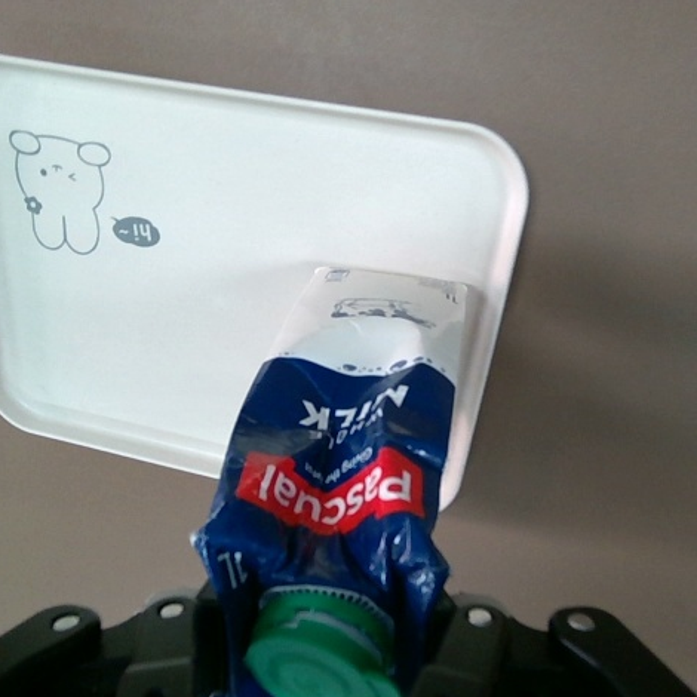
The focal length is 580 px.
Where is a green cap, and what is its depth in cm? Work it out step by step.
Position in the image: (321, 648)
Endpoints: (248, 650), (390, 650)
Size in pixels = 390 - 248 = 142 px
Real size: about 2.9 cm
Distance from the camera = focal length * real size / size in pixels = 580 * 2.9 / 142 = 11.8 cm
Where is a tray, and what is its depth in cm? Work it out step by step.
Position in the image: (149, 221)
Endpoints: (187, 469), (242, 92)
Size in pixels = sqrt((242 - 187)^2 + (469 - 92)^2) = 381 px
Real size: about 22.6 cm
Distance from the camera = focal length * real size / size in pixels = 580 * 22.6 / 381 = 34.4 cm
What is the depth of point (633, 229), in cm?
27.1
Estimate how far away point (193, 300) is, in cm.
32.8
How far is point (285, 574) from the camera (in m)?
0.12
